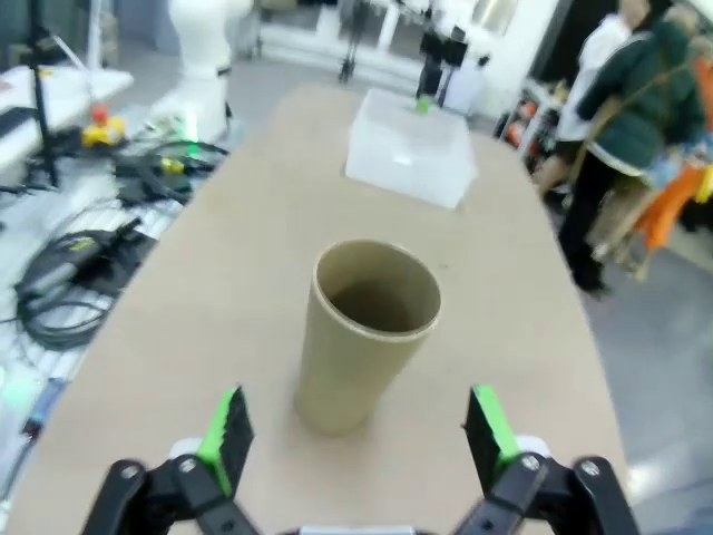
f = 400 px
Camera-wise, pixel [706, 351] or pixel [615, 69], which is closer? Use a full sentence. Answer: Between pixel [706, 351] and pixel [615, 69], the one that comes first in depth is pixel [615, 69].
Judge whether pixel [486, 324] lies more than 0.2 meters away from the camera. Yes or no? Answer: Yes
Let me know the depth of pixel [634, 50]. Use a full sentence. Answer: The camera sees pixel [634, 50] at a depth of 1.25 meters.
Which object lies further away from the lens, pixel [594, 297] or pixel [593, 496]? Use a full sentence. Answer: In terms of distance to the camera, between pixel [594, 297] and pixel [593, 496] the larger belongs to pixel [594, 297].
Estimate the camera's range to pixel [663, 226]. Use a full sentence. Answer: The estimated depth of pixel [663, 226] from the camera is 2.16 meters.
